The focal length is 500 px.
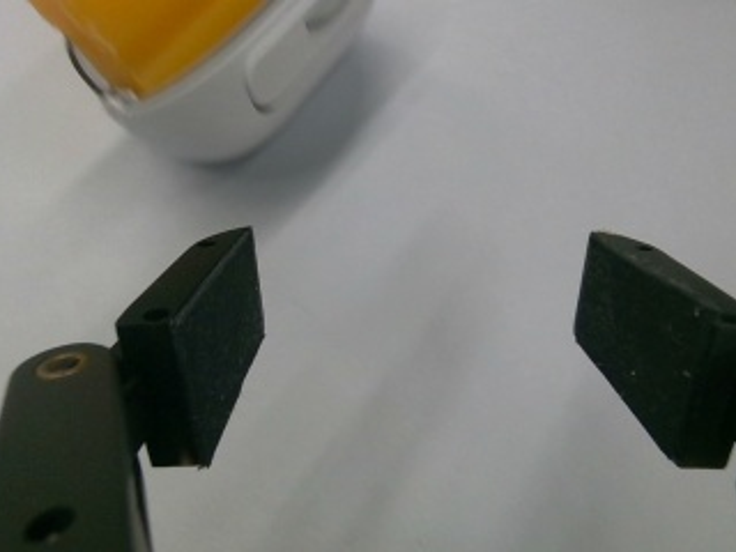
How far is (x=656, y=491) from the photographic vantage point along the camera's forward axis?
157mm

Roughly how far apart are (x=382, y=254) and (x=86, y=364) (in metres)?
0.135

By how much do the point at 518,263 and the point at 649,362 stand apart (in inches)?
4.37

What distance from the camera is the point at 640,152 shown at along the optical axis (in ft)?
0.682

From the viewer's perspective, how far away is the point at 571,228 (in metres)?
0.197

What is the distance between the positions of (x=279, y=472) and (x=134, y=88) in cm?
14.0

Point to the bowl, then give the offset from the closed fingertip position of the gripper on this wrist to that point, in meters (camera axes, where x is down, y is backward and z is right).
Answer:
(233, 88), offset (-0.056, -0.055, -0.052)

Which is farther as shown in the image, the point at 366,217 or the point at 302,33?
the point at 366,217

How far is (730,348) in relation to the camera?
7.1 cm

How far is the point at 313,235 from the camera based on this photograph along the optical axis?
20.5 centimetres

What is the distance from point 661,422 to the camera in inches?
3.23

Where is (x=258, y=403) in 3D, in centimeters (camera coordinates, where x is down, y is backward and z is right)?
(4.6, -18.1, -3.9)

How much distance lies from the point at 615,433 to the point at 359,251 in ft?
0.371

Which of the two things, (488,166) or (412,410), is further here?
(488,166)

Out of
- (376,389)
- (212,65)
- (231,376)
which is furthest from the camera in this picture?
(376,389)

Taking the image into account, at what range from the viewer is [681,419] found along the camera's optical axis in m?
0.078

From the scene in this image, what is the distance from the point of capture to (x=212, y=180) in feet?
0.722

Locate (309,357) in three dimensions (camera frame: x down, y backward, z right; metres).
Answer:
(0.030, -0.185, -0.021)
